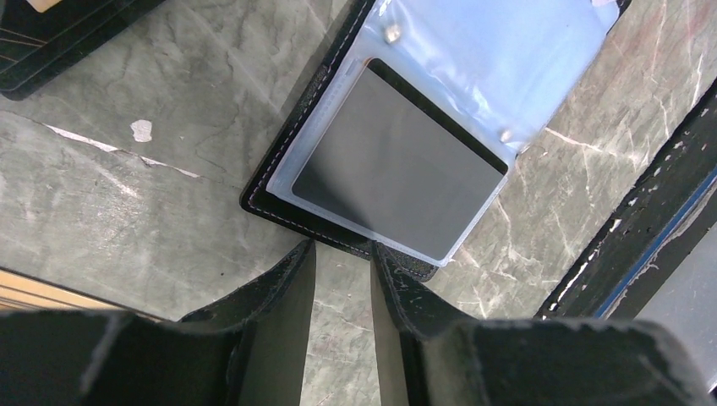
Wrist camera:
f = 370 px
Depth ordering question: point (x=178, y=68) in front of point (x=103, y=288) relative to the camera? Return a boolean.
Answer:
true
Depth ordering question: point (x=376, y=102) in front of point (x=429, y=211) relative to the camera? Return a boolean.
Answer:
true
Depth ordering question: point (x=358, y=202) in front of point (x=218, y=64) relative to the camera? Return a boolean.
Answer:
false
